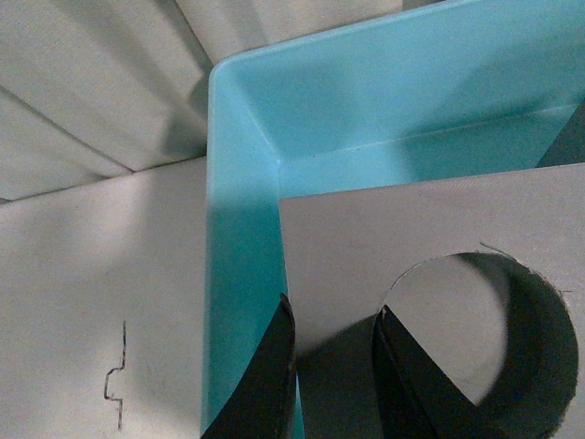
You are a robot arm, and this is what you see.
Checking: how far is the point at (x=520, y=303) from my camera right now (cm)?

10.0 centimetres.

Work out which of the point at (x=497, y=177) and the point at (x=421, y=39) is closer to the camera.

The point at (x=497, y=177).

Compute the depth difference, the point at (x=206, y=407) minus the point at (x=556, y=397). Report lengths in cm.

4.4 centimetres.

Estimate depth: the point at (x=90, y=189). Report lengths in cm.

34.0 centimetres.

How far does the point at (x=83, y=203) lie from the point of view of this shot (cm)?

33.6 centimetres.

